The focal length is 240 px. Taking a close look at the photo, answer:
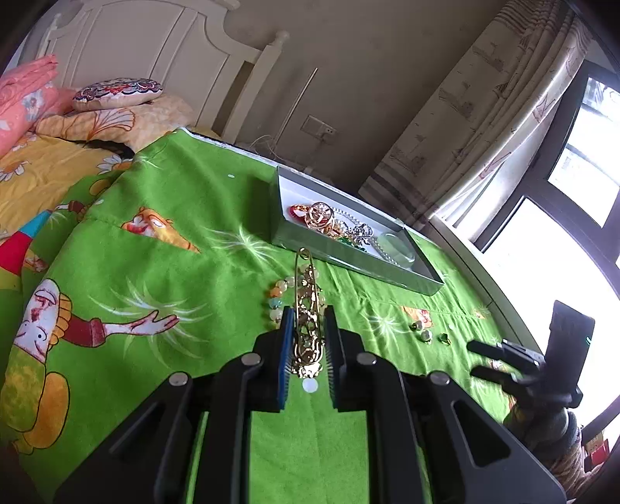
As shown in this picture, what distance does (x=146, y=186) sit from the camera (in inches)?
7.75

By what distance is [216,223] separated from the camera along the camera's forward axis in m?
0.22

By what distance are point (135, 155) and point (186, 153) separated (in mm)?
79

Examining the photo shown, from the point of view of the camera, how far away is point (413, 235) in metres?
0.61

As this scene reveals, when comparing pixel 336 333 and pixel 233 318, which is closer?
pixel 336 333

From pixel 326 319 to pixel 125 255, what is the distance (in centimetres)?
14.9

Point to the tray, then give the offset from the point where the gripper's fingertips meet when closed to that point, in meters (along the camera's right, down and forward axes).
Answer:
(349, 252), offset (0.046, -0.038, 0.137)

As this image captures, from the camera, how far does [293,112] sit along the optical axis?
908mm

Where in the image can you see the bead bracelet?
[277, 301]

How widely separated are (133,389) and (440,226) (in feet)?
2.95

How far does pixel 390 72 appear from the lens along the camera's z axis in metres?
0.86

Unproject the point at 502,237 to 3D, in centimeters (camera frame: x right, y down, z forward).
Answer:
(94.4, -9.1, 88.7)

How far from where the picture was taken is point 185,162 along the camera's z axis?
275 mm

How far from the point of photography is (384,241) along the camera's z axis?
382mm

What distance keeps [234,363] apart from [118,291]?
0.354 feet

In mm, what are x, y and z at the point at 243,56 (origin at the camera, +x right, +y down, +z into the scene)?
(-277, -833, 713)

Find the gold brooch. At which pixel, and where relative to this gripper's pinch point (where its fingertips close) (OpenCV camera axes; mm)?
(307, 322), offset (-1, -1, -14)

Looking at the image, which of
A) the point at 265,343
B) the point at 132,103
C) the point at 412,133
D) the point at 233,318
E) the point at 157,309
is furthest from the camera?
the point at 412,133

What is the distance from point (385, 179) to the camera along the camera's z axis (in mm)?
930

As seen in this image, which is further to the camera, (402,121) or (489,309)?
(402,121)
